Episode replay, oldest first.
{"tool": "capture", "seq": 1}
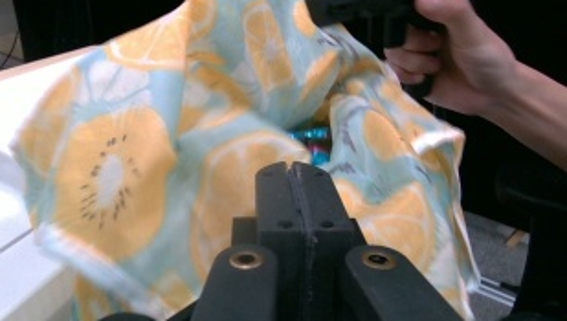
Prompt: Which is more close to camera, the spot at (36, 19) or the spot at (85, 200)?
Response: The spot at (85, 200).

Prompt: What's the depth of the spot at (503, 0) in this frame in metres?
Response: 1.083 m.

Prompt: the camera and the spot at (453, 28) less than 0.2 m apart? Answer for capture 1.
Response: No.

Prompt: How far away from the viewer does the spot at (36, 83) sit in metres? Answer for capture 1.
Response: 0.482 m.

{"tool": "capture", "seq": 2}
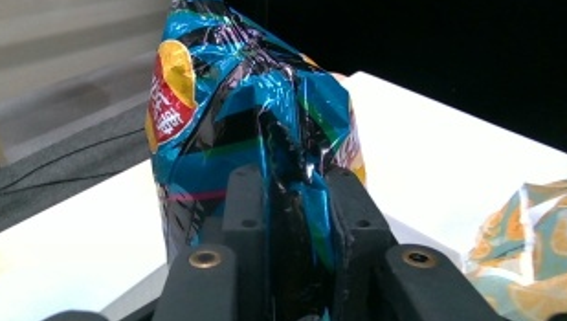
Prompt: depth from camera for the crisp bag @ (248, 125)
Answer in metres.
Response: 0.102 m.

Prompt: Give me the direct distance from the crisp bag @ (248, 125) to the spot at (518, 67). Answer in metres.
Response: 1.302 m.

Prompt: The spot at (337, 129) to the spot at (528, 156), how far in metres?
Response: 0.558 m.

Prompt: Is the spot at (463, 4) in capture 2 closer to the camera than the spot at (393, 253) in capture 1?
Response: No.

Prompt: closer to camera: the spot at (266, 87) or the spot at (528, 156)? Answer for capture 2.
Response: The spot at (266, 87).

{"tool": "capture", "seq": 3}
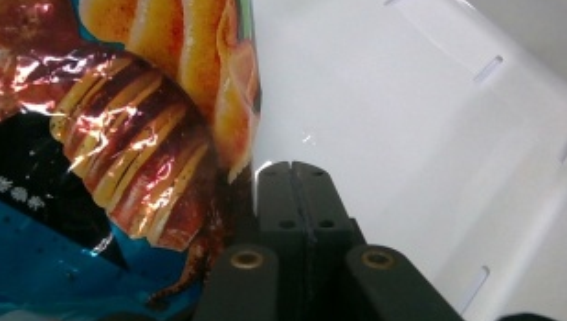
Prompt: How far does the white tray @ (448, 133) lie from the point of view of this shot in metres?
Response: 0.196 m.

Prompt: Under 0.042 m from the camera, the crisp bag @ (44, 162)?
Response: No.

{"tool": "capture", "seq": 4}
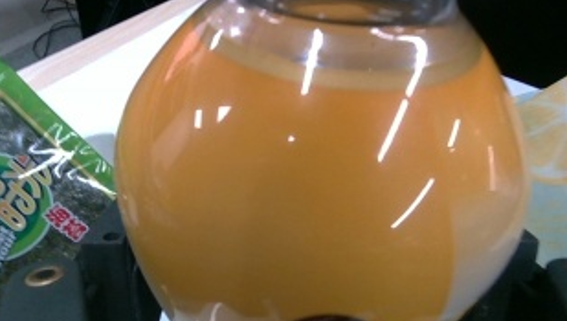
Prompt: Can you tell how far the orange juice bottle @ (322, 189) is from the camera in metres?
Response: 0.054 m.

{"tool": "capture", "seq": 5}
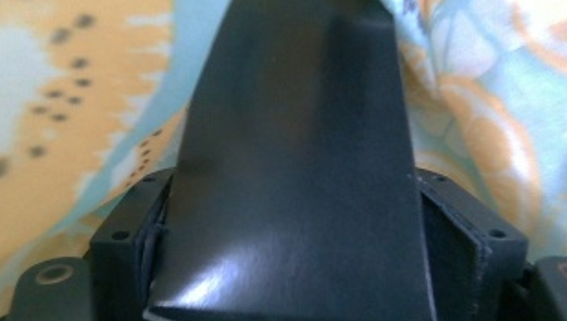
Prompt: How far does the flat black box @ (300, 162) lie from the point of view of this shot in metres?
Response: 0.082 m.

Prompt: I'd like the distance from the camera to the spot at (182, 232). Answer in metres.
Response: 0.073 m.

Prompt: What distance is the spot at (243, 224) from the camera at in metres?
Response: 0.074 m.

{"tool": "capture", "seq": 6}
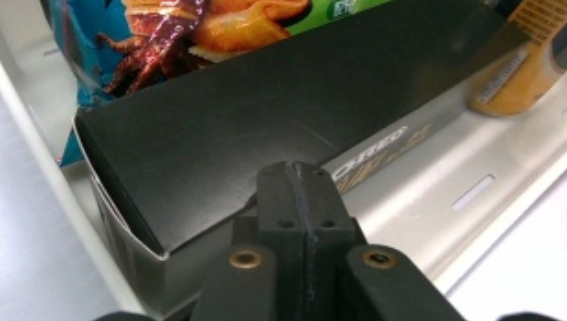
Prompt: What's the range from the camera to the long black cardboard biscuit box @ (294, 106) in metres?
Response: 0.125 m.

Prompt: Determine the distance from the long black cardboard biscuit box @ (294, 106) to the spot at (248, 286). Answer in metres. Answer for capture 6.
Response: 0.073 m.

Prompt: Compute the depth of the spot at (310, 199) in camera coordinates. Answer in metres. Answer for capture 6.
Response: 0.082 m.

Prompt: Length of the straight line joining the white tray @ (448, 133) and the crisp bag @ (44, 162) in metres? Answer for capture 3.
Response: 0.179 m.

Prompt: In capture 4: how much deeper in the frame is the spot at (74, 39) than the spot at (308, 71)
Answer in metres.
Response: 1.580 m.

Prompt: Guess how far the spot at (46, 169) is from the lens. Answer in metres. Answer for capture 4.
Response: 0.190 m.

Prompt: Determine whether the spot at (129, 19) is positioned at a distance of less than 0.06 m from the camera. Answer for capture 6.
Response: No.

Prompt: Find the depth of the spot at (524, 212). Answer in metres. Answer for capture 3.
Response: 0.185 m.

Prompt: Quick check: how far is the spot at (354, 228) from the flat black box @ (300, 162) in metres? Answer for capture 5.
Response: 0.017 m.

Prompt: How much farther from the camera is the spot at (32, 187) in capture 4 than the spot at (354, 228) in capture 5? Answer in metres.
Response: 0.108 m.

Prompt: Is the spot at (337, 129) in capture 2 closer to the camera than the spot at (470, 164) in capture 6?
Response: Yes.

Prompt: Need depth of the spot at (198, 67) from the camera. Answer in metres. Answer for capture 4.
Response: 0.060 m.

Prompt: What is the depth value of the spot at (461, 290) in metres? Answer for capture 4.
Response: 0.063 m.

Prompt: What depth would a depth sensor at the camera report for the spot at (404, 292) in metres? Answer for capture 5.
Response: 0.070 m.

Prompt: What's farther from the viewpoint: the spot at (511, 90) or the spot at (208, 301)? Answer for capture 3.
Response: The spot at (511, 90).

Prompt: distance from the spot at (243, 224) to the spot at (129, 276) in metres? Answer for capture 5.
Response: 0.022 m.

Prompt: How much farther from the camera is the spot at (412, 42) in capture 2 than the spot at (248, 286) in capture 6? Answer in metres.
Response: 1.285 m.

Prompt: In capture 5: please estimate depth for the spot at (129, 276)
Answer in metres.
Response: 0.067 m.

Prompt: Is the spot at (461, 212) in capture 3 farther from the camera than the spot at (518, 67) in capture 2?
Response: No.

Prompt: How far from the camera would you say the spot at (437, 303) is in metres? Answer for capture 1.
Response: 0.062 m.

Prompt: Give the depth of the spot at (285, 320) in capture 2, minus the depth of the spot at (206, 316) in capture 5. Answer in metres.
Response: 0.030 m.

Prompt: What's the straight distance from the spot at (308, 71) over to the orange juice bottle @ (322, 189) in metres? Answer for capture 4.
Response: 0.017 m.

